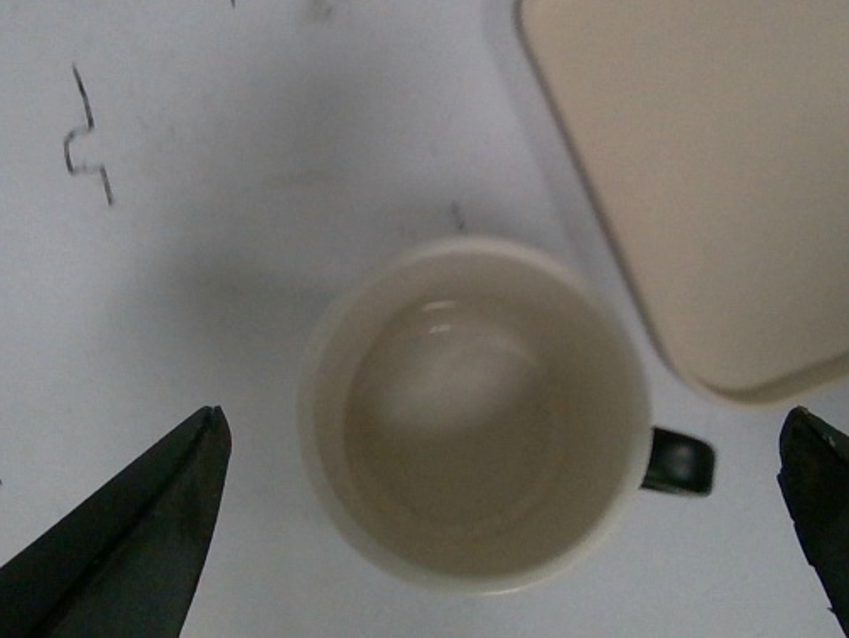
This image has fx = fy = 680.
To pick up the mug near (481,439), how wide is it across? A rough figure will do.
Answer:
roughly 4 in
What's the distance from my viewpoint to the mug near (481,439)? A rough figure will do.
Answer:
roughly 10 in
